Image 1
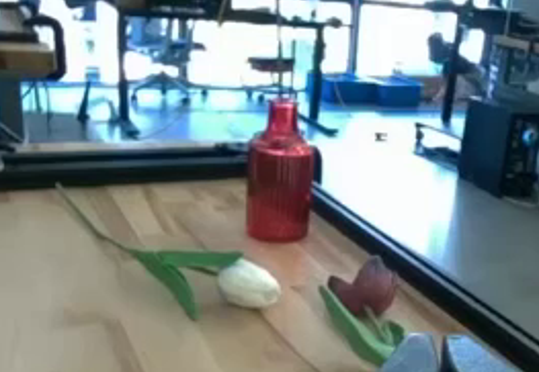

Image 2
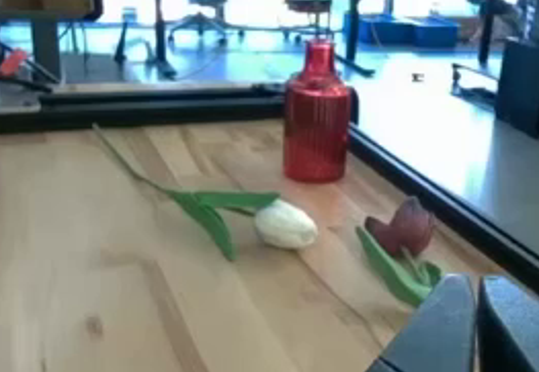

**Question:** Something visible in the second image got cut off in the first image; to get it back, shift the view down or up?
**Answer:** Down.

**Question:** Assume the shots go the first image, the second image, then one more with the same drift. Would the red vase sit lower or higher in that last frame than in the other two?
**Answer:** Higher.

